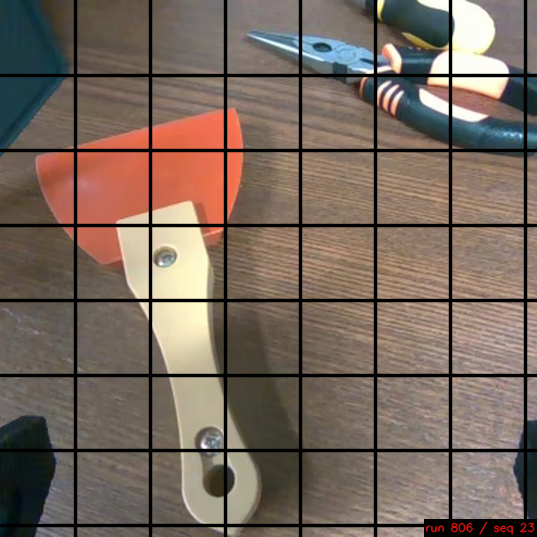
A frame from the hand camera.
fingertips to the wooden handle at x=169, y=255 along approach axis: 11.2 centimetres
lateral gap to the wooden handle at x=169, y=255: 4.8 centimetres to the left
